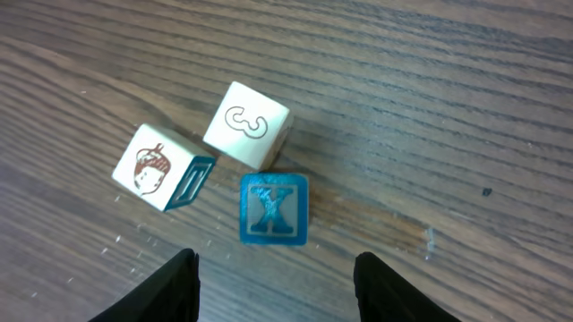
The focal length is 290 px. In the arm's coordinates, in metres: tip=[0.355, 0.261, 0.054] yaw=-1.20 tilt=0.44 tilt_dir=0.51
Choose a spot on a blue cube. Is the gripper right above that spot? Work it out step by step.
Blue cube: pixel (273, 218)
Spot straight below the gripper: (288, 242)
Offset right in the image ≈ -0.007 m
Offset up in the image ≈ 0.010 m
Image right, in the arm's axes = (cos(yaw), sin(yaw)) = (cos(-1.20), sin(-1.20)) = (0.362, -0.932)
Image up, in the arm's axes = (-sin(yaw), cos(yaw)) = (0.932, 0.362)
Move = offset right × image right + offset up × image up = -0.007 × (0.362, -0.932) + 0.010 × (0.932, 0.362) = (0.007, 0.010) m
New position = tip + move = (0.355, 0.261) + (0.007, 0.010) = (0.362, 0.271) m
Distance to move = √(0.007² + 0.010²) = 0.012 m
Lined up (within 0.02 m)? 0.012 < 0.02, so yes
